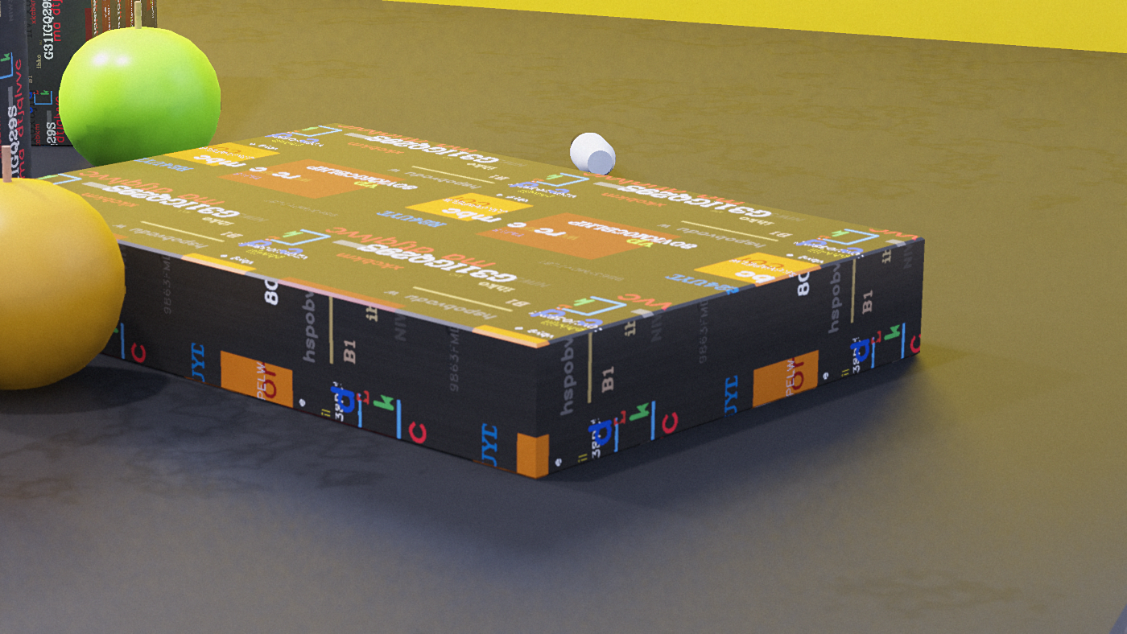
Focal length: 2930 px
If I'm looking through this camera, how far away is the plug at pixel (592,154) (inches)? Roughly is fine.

roughly 44 inches

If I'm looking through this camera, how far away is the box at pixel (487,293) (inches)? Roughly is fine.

roughly 31 inches

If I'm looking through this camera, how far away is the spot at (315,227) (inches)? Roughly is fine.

roughly 34 inches

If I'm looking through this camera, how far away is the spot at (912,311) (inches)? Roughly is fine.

roughly 34 inches

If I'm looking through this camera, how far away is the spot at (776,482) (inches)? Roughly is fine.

roughly 30 inches

